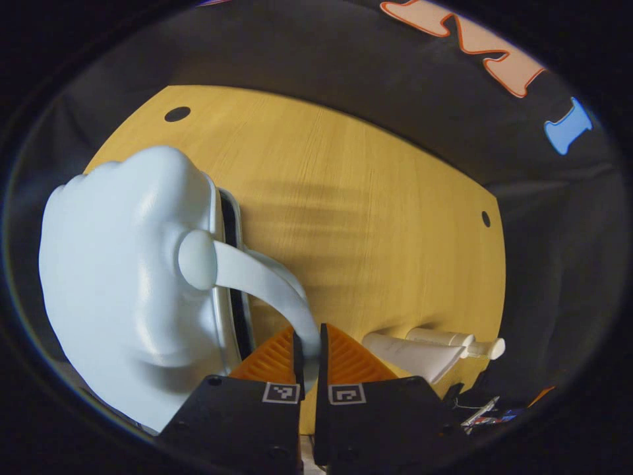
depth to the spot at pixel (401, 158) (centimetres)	34
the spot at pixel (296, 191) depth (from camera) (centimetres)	25
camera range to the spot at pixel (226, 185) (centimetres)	23
